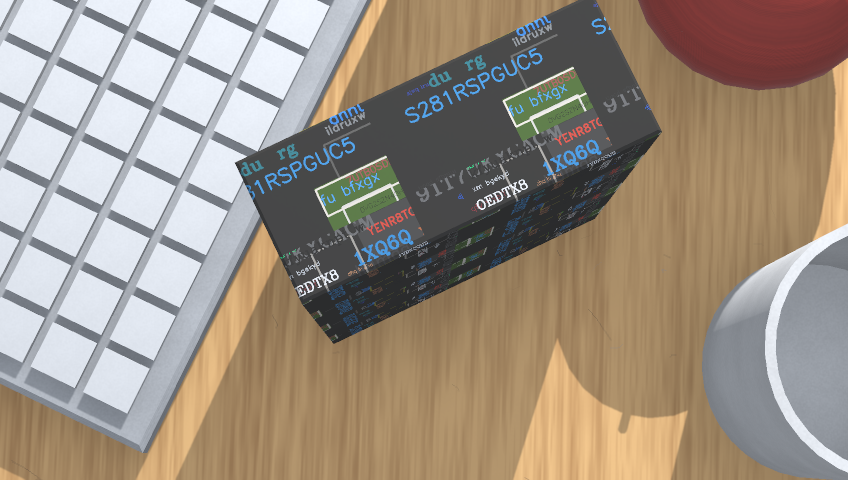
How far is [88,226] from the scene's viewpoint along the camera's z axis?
60.0cm

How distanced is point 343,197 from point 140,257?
0.564 ft

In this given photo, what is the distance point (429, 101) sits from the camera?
17.63 inches

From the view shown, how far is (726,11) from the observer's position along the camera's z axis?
558 mm

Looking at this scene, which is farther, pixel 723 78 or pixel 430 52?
pixel 430 52

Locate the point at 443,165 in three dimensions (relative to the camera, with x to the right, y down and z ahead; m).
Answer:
(0.005, -0.018, 0.446)

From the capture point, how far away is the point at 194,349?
0.602m

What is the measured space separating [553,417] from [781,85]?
0.132 metres

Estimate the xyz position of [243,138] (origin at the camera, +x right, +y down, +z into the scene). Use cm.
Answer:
(-5.9, -3.3, 60.4)

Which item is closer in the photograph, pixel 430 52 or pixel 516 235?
pixel 516 235

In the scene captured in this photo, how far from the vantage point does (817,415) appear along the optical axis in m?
0.607

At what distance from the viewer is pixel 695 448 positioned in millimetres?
610

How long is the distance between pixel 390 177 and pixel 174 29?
0.612 feet

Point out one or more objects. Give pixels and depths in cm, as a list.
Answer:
- box (453, 169): 44.6 cm

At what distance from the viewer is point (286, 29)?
60.8 centimetres

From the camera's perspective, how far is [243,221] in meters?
0.604

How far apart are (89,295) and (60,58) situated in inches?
3.15
